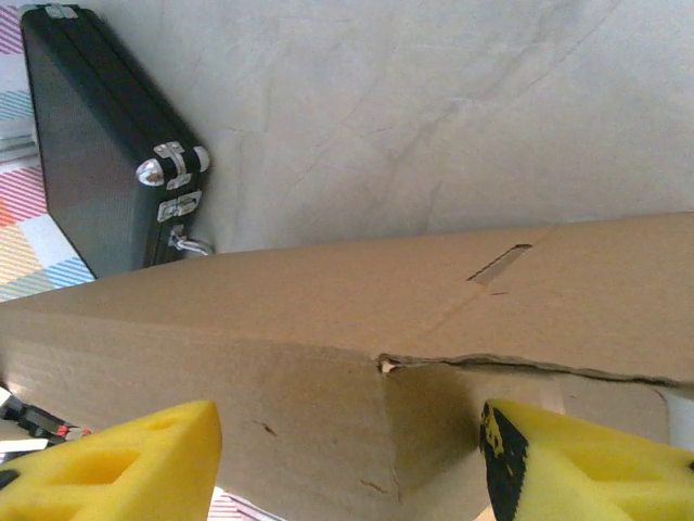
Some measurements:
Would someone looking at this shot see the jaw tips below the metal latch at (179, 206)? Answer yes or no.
yes
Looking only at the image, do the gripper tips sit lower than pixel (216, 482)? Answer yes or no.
no
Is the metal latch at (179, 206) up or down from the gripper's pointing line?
down
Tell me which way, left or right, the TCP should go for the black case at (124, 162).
left
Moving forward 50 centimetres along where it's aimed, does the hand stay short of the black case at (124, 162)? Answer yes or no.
no
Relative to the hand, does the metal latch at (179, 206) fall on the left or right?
left
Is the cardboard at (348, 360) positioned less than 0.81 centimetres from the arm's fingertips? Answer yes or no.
no
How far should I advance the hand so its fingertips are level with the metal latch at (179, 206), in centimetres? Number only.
29.7
